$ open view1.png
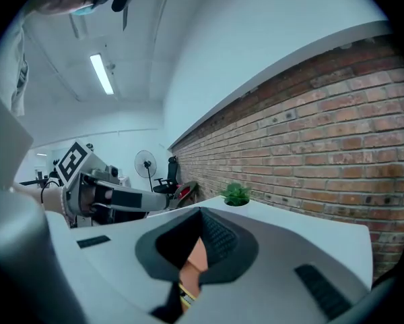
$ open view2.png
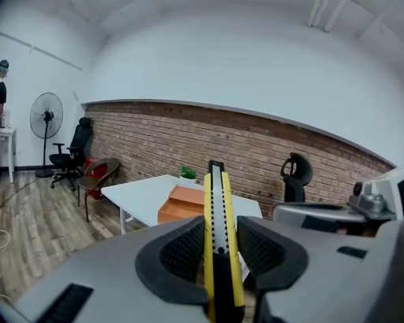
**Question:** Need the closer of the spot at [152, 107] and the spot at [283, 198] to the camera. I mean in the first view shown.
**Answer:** Measured from the camera, the closer of the spot at [152, 107] and the spot at [283, 198] is the spot at [283, 198].

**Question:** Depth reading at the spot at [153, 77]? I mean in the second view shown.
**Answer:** As far as I can tell, the spot at [153, 77] is 113.5 cm from the camera.

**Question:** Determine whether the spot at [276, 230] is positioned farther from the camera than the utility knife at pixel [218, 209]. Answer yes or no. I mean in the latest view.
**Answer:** No

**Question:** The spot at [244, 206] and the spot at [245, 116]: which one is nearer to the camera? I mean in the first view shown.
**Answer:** Out of the spot at [244, 206] and the spot at [245, 116], closest to the camera is the spot at [244, 206].

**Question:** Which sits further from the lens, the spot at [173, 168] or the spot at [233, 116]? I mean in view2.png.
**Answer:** Of the two, the spot at [233, 116] and the spot at [173, 168], the farther is the spot at [173, 168].

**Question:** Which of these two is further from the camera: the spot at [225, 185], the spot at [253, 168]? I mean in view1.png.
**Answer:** From the camera's viewpoint, the farther of the spot at [225, 185] and the spot at [253, 168] is the spot at [225, 185].

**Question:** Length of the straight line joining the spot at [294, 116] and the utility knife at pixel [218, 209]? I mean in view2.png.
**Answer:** distance from the spot at [294, 116] to the utility knife at pixel [218, 209] is roughly 100.8 cm

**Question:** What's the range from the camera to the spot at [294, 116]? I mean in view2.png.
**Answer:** Looking through the camera, the spot at [294, 116] is about 72.2 cm away.

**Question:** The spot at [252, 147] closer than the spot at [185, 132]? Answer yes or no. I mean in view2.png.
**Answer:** Yes

